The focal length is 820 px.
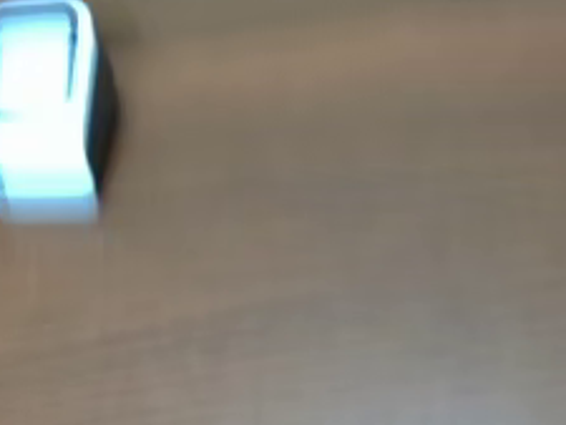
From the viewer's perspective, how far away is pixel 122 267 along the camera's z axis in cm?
55.3

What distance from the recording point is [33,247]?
57.5 cm

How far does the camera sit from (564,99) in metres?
0.585

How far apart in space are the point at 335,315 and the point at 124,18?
12.84 inches

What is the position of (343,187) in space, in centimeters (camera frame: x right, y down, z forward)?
(4.0, -1.6, 56.7)

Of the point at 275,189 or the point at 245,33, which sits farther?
the point at 245,33

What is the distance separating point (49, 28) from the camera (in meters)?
0.581

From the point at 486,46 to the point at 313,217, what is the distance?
0.195m

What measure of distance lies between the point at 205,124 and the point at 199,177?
0.168ft

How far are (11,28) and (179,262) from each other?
210 millimetres

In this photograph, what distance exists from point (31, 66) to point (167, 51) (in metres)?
0.136

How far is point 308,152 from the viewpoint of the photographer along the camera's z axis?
59.1 centimetres

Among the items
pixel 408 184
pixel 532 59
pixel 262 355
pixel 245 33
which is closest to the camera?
pixel 262 355

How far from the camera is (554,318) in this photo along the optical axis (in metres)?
0.483

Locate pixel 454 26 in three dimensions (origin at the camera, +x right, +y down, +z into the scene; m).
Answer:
(0.129, -0.140, 0.646)

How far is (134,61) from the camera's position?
680 millimetres

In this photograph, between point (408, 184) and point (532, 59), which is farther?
point (532, 59)

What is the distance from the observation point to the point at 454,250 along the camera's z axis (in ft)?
1.713

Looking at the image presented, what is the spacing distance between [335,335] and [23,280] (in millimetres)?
223

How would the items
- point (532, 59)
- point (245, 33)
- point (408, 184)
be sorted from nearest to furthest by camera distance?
point (408, 184) → point (532, 59) → point (245, 33)

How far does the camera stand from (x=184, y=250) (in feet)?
1.816

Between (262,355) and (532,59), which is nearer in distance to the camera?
(262,355)

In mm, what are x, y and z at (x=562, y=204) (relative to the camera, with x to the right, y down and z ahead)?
(177, -4, 532)
